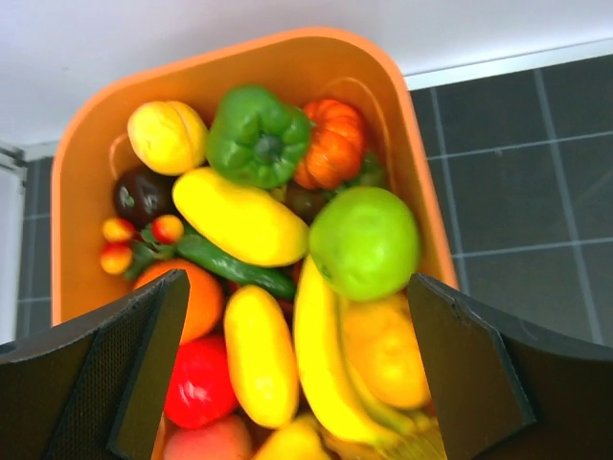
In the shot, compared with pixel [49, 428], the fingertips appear higher.
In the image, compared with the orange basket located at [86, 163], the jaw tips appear lower.
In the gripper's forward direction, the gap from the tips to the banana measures 32 mm.
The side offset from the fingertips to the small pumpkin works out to 25 mm to the right.
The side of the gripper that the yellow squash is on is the left.
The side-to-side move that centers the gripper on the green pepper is 32 mm to the left.
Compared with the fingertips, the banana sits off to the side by 22 mm to the right.
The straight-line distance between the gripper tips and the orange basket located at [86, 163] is 246 mm.
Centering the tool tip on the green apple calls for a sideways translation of 41 mm to the right.
